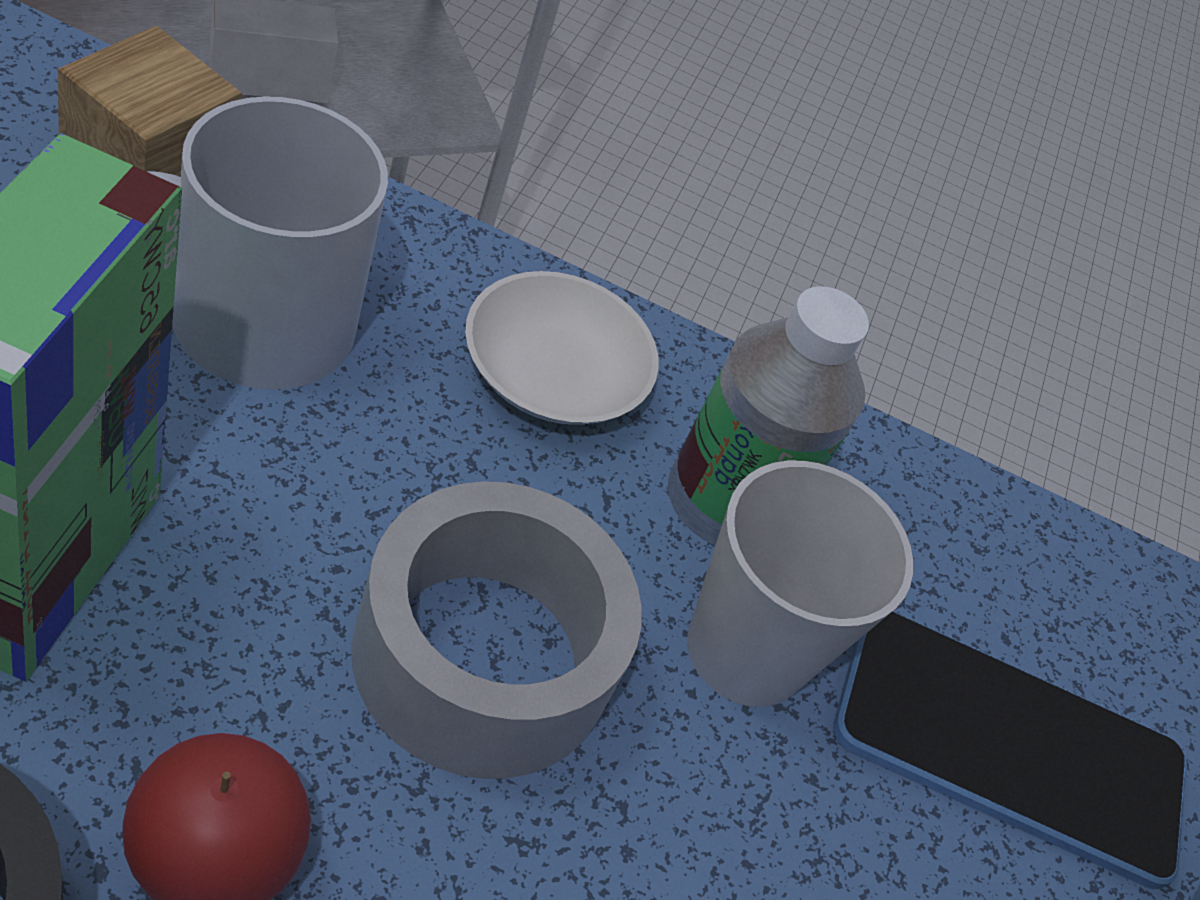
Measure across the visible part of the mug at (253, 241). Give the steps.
Physical span ≈ 12.1 cm
Edges: (224, 379), (284, 98)
Apparent span = √((284 − 224)² + (379 − 98)²) = 287 px
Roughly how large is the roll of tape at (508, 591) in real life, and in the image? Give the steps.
Physical span ≈ 11.3 cm
Edges: (424, 761), (556, 497)
Apparent span = √((556 − 424)² + (761 − 497)²) = 295 px
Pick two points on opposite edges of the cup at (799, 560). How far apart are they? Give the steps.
Physical span ≈ 10.1 cm
Edges: (689, 653), (877, 495)
Apparent span = √((877 − 689)² + (653 − 495)²) = 246 px
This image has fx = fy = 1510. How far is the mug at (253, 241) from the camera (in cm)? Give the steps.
Depth = focal length × physical span / apparent span = 1510 × 12.1 / 287 = 63.7 cm
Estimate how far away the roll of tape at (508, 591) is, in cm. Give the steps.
Depth = focal length × physical span / apparent span = 1510 × 11.3 / 295 = 57.8 cm
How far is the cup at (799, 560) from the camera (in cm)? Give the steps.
Depth = focal length × physical span / apparent span = 1510 × 10.1 / 246 = 62.0 cm
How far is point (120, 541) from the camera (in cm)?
58.0
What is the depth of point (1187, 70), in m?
2.794
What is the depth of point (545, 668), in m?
0.604
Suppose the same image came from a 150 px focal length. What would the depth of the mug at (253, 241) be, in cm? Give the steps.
Depth = focal length × physical span / apparent span = 150 × 12.1 / 287 = 6.3 cm
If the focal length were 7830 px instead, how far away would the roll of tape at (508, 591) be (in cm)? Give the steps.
Depth = focal length × physical span / apparent span = 7830 × 11.3 / 295 = 299.9 cm
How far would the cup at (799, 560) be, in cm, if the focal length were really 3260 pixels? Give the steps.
Depth = focal length × physical span / apparent span = 3260 × 10.1 / 246 = 133.8 cm
